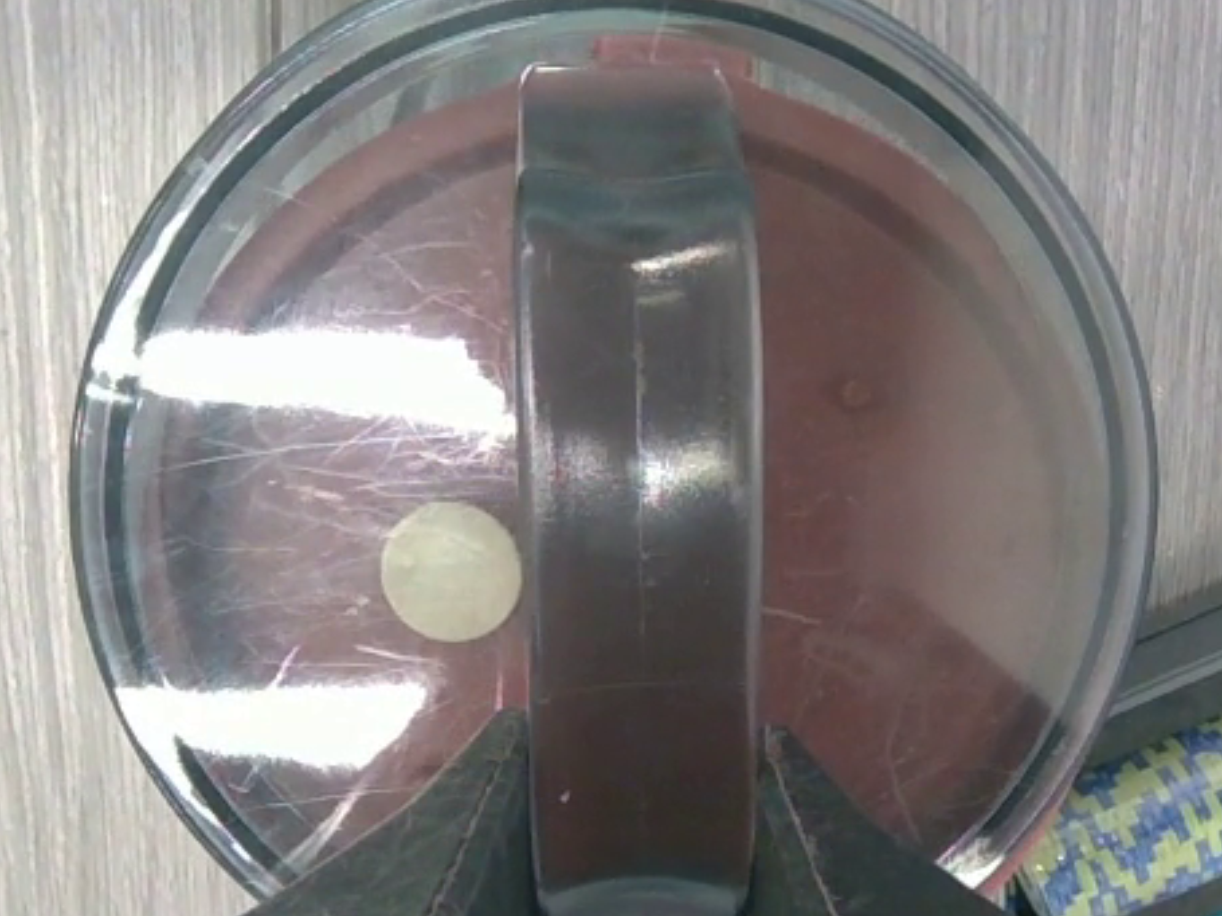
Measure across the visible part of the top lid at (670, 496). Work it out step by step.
True size ≈ 13.9 cm
Edges: (131, 253), (1107, 694)
Size in the image = √((1107 − 131)² + (694 − 253)²) = 1071 px
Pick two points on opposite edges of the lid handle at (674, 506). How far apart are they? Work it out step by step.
True size ≈ 2.3 cm
Edges: (528, 510), (759, 504)
Size in the image = √((759 − 528)² + (510 − 504)²) = 231 px
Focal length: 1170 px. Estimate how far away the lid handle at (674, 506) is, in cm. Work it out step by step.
Depth = focal length × true size / size in the image = 1170 × 2.3 / 231 = 11.6 cm
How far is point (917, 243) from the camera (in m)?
0.147
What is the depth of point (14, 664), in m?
0.334
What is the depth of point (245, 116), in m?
0.137
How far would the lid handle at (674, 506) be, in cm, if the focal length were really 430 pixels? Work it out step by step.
Depth = focal length × true size / size in the image = 430 × 2.3 / 231 = 4.3 cm
